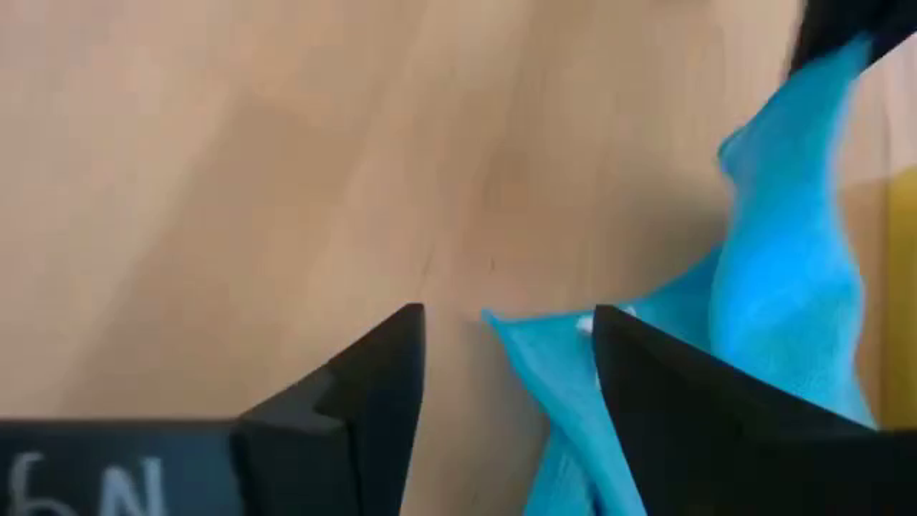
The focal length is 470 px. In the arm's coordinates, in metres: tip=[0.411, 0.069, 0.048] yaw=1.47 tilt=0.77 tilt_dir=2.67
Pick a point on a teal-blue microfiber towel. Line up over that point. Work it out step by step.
Teal-blue microfiber towel: pixel (762, 306)
Where the gripper would land: (434, 366)
Offset right in the picture ≈ 0.102 m
Offset up in the picture ≈ 0.019 m
Picture right, in the arm's axes = (cos(yaw), sin(yaw)) = (cos(1.47), sin(1.47)) = (0.101, 0.995)
Picture up, in the arm's axes = (-sin(yaw), cos(yaw)) = (-0.995, 0.101)
Move = offset right × picture right + offset up × picture up = 0.102 × (0.101, 0.995) + 0.019 × (-0.995, 0.101) = (-0.009, 0.103) m
Target = tip + move = (0.411, 0.069) + (-0.009, 0.103) = (0.402, 0.172) m
Length of the move = √((-0.009)² + 0.103²) = 0.103 m
Lined up before the move (within 0.02 m)? 0.103 ≥ 0.02, so no
